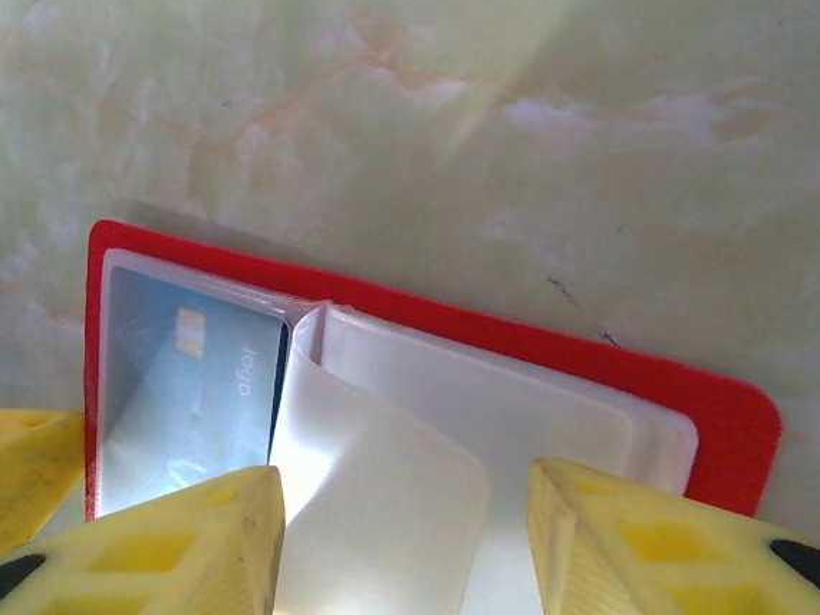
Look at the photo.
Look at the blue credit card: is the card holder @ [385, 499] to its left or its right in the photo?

right

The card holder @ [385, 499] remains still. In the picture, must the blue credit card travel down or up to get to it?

down

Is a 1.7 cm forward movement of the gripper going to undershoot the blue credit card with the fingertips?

Yep

